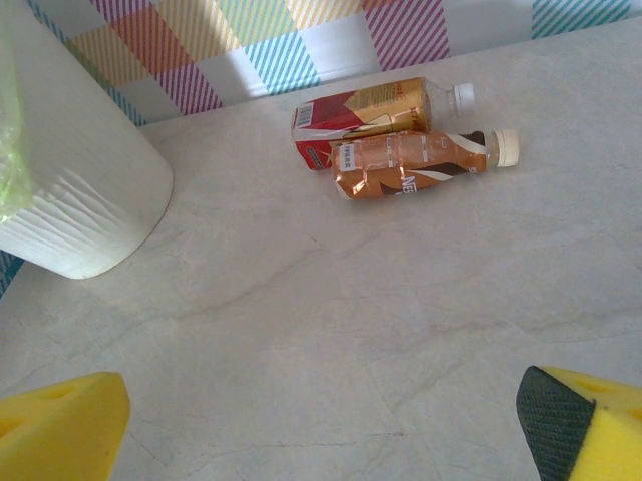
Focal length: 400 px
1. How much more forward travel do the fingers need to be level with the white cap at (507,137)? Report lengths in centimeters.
In the gripper's forward direction, the gap from the tips to the white cap at (507,137) measures 27.8 cm.
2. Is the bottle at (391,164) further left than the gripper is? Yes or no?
no
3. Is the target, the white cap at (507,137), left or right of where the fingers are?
The white cap at (507,137) is positioned to the gripper's right.
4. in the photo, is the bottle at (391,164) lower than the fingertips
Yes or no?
No.
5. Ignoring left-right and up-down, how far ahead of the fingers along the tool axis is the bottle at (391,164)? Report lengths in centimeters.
Ignoring sideways offset, the bottle at (391,164) is ahead of the fingertips along the gripper's axis by 27.7 cm.
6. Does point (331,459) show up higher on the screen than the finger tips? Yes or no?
No.
